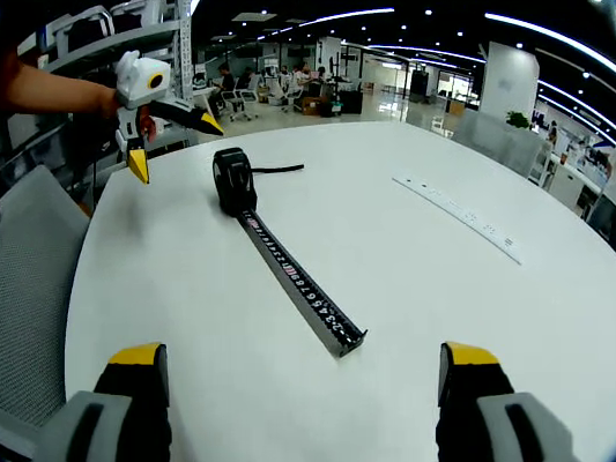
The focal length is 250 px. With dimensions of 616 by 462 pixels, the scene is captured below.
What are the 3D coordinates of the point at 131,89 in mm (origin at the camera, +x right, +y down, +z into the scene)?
(-236, -190, 222)

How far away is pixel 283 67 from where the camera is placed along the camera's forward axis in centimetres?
489.1

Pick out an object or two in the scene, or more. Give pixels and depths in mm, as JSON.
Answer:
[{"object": "case", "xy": [231, 178], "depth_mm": 312}, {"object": "blade", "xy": [292, 280], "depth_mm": 239}]

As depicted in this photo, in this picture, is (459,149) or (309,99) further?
(309,99)

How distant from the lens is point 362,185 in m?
0.432

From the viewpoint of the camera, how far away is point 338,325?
193 mm

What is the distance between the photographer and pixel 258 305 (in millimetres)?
225

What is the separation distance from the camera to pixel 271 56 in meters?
5.086

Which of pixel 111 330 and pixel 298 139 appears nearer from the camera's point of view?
pixel 111 330

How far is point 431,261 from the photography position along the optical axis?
10.97 inches

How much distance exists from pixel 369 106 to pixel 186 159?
203.82 inches

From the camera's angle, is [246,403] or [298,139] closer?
[246,403]

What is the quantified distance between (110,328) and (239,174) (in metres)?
0.251

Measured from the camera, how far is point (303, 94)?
4.650 m

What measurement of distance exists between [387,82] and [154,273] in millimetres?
6460

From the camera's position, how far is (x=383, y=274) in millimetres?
262

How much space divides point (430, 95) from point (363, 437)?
677.6 centimetres

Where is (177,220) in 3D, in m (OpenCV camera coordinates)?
(-0.197, -0.017, 0.332)
